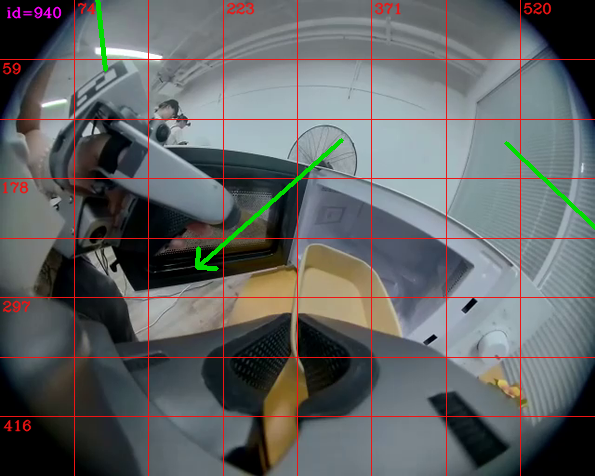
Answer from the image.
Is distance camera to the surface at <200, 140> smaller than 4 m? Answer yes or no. Yes.
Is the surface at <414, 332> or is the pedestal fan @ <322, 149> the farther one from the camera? The pedestal fan @ <322, 149>.
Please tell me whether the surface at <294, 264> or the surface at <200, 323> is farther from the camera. The surface at <200, 323>.
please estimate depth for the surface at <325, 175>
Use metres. Roughly 0.240 m.
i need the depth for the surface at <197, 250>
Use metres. Roughly 0.224 m.
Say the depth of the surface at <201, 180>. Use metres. Roughly 0.064 m.
